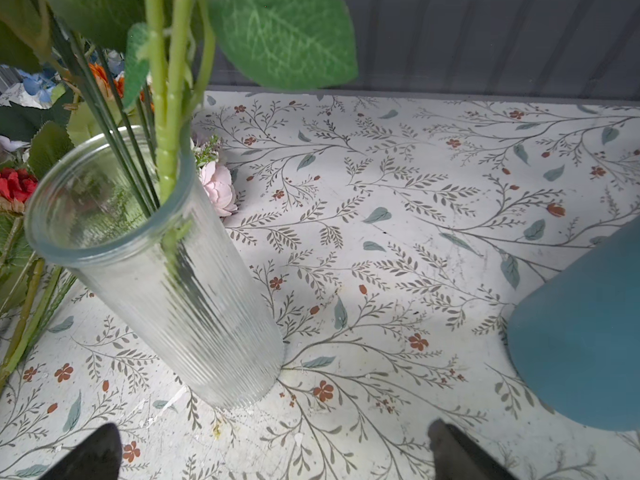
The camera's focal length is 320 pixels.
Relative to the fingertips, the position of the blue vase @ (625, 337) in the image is higher.
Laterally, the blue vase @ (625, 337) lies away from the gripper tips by 18 cm right.
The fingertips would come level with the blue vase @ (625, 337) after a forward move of 7 cm.
